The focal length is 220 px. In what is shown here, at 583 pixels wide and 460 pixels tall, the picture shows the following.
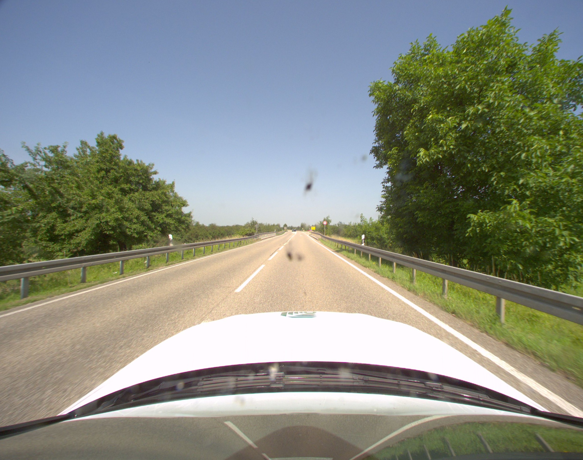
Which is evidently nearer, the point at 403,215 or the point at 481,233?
the point at 481,233

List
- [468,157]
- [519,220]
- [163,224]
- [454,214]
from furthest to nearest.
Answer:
[163,224] → [454,214] → [468,157] → [519,220]

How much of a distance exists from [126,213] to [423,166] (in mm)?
15194

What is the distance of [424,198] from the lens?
28.4ft

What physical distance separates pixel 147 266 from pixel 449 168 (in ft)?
40.4

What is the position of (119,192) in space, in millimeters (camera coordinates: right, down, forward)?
(-10696, -2160, 13237)

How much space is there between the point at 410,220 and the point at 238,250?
1176cm

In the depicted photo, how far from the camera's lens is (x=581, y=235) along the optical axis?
5.72 metres

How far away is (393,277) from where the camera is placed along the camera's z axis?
6626mm

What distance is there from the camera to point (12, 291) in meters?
7.13

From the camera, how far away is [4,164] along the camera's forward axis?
22.0 feet

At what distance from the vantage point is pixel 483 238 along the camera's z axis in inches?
288

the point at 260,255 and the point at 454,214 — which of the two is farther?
the point at 260,255

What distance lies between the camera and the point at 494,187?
258 inches

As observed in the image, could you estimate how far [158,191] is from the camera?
53.0 feet

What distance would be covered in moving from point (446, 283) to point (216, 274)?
662 cm

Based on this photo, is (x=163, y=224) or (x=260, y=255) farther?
(x=163, y=224)

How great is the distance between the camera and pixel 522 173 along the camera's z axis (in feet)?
23.5

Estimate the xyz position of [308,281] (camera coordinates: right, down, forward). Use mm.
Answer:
(391, 1545, 6434)

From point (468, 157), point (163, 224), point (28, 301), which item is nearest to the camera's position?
point (28, 301)

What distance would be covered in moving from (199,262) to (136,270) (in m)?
2.47

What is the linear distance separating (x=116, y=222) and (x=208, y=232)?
197ft

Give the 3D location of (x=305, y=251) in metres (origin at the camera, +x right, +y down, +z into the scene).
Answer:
(0.70, 1.63, 15.90)
